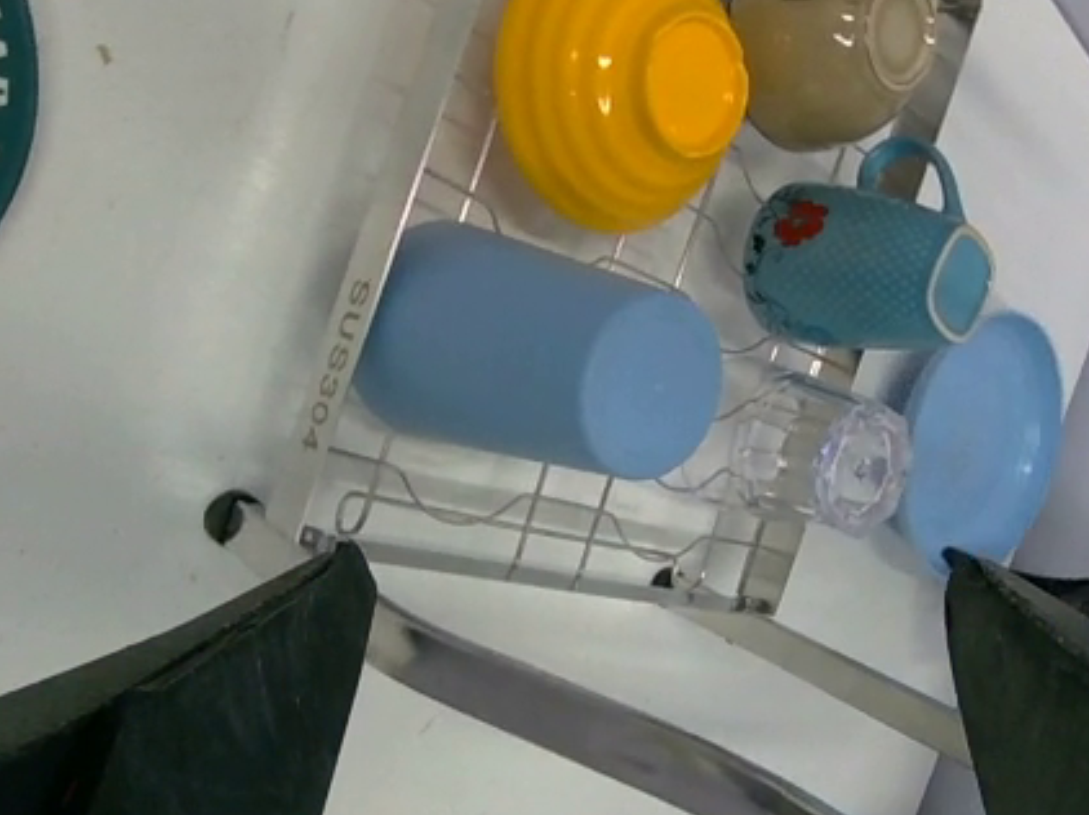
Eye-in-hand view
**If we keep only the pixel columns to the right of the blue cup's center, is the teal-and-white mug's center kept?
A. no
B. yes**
B.

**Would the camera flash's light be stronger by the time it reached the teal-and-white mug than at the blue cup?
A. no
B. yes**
A.

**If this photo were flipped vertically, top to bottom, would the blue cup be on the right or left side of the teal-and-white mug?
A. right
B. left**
B.

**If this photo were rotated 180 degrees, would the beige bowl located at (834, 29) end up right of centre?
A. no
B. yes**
A.

